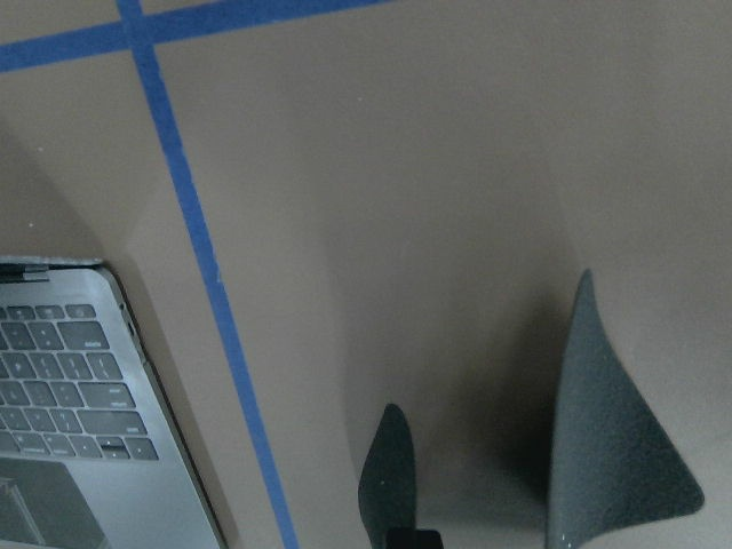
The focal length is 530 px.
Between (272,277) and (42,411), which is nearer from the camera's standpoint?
(272,277)

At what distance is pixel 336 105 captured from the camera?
0.635ft

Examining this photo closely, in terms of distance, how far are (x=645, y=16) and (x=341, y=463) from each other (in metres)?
0.236

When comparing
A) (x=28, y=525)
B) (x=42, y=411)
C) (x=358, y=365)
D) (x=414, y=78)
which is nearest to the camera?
(x=414, y=78)

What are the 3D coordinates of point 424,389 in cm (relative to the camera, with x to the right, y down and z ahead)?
(2.7, 5.4, 24.4)

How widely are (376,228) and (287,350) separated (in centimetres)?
8.0

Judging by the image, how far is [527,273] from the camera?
0.206 m

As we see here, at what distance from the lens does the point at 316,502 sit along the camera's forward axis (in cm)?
29.7

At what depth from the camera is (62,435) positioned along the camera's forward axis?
30.7 cm

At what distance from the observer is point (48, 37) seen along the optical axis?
0.208 meters

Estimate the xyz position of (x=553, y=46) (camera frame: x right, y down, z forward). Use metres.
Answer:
(0.060, -0.073, 0.169)

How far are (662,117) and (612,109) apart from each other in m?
0.016

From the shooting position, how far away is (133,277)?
254mm

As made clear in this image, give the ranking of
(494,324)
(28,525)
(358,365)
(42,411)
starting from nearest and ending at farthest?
(494,324), (358,365), (42,411), (28,525)

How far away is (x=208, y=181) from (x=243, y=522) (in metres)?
0.216

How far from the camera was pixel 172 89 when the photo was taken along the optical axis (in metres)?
0.206

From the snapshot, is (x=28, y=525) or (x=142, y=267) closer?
(x=142, y=267)

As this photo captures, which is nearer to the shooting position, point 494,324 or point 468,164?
point 468,164

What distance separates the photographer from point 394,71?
184 millimetres

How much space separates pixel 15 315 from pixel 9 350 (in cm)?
2.8

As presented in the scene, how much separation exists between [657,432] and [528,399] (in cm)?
5.4

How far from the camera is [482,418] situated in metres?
0.243

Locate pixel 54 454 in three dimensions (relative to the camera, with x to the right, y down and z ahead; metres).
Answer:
(-0.189, 0.110, 0.319)
